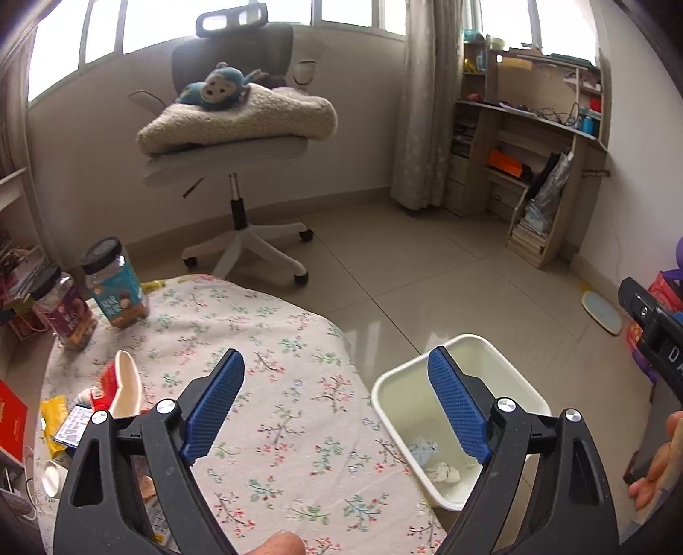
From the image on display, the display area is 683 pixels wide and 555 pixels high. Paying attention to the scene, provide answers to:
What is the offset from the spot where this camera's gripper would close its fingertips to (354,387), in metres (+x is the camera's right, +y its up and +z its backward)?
(0.024, -0.104, -0.197)

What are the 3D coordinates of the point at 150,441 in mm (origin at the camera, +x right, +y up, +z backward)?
(-52, -44, -49)

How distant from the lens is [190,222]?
1.172 meters

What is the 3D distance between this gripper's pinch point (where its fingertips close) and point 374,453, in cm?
20.7

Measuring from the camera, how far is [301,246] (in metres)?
1.138

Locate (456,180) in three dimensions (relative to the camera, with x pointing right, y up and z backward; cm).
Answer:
(71.1, 60.8, -136.6)

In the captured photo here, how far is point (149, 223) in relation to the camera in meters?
1.062

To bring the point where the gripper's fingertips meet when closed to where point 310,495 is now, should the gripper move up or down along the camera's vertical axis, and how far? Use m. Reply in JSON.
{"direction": "down", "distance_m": 0.194}

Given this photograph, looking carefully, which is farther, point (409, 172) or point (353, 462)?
point (409, 172)

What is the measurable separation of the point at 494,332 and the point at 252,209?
123.6 centimetres

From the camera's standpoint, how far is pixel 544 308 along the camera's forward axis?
2.654 feet

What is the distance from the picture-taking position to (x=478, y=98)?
1208 mm

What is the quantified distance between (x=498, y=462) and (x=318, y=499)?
0.256 meters

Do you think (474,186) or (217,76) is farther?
(474,186)

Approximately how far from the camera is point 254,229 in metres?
0.960

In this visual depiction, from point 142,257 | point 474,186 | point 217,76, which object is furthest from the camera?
point 474,186

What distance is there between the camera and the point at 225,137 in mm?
532

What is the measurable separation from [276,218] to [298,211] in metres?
0.124

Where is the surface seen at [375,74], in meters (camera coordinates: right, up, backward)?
(0.215, 1.148, -1.102)

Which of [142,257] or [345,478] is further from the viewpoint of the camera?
[142,257]

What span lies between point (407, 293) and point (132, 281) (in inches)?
32.05

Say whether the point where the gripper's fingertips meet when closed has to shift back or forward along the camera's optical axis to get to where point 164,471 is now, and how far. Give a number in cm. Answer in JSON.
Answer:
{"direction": "back", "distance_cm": 8.9}

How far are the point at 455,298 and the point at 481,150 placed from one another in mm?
998

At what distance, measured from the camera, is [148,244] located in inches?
43.60

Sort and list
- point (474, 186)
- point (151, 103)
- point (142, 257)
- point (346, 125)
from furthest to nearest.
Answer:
1. point (474, 186)
2. point (346, 125)
3. point (142, 257)
4. point (151, 103)

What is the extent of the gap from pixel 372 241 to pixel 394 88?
953 mm

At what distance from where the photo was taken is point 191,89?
528mm
